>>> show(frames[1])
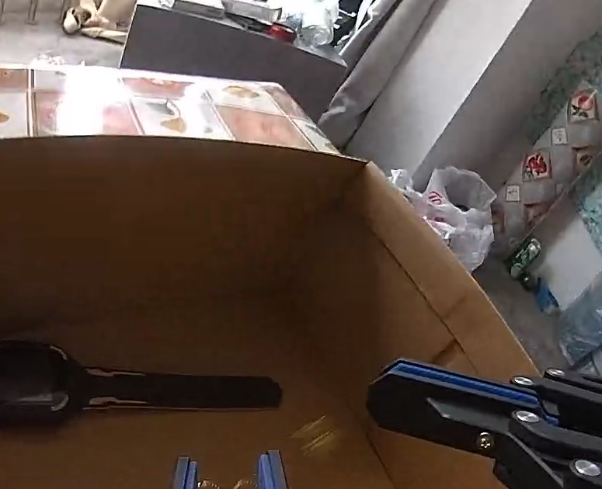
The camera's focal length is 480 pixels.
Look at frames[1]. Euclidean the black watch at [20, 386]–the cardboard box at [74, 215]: 7.6 cm.
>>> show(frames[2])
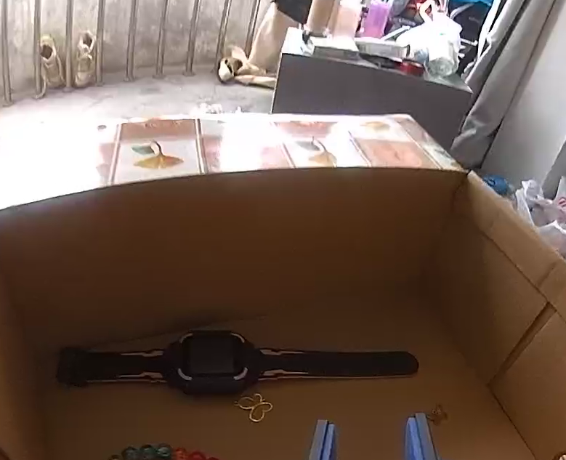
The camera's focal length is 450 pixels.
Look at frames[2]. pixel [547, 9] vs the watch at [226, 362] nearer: The watch at [226, 362].
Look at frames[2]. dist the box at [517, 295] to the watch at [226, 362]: 17.4 cm.
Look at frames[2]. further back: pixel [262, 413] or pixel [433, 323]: Pixel [433, 323].
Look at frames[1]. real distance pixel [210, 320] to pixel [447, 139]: 143.0 cm.
